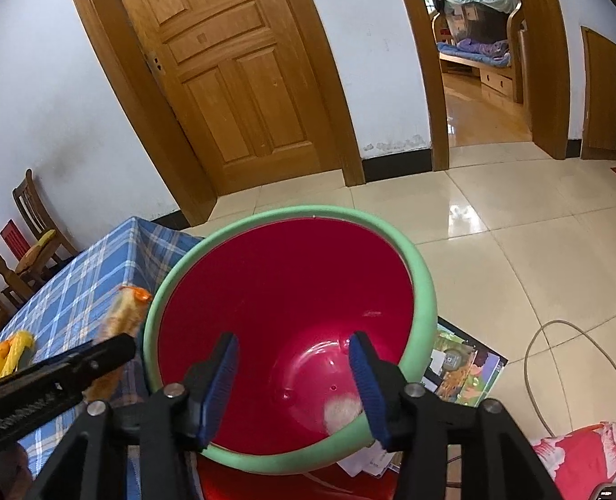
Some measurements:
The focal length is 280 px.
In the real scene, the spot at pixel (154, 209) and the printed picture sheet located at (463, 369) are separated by 63.2 inches, point to point.
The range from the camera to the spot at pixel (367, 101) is 40.7 inches.
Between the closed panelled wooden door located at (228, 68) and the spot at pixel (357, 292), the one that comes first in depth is the spot at pixel (357, 292).
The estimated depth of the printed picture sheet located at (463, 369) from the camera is 13.2 inches.
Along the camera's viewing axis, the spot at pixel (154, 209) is 55.5 inches out.
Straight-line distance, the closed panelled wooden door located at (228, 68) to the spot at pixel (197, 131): 16.1 inches.
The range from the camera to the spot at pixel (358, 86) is 39.0 inches.
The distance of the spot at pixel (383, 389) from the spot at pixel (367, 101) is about 47.0 inches.
